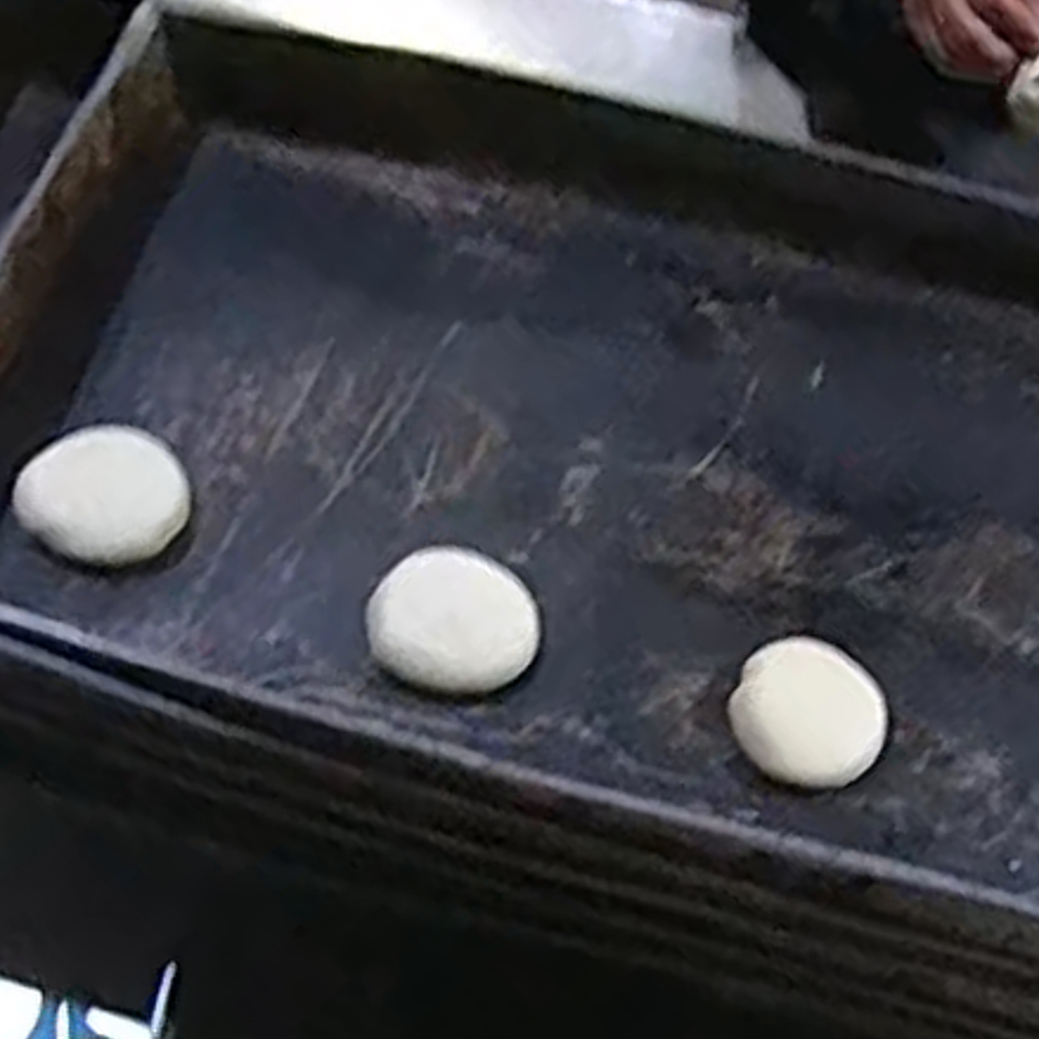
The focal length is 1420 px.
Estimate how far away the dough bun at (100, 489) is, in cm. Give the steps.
Edges: (10, 497), (192, 497)
True span ≈ 8.1 cm
Span in the image = 192 − 10 = 182 px
Distance from the camera = focal length × true span / span in the image = 1420 × 8.1 / 182 = 63.2 cm
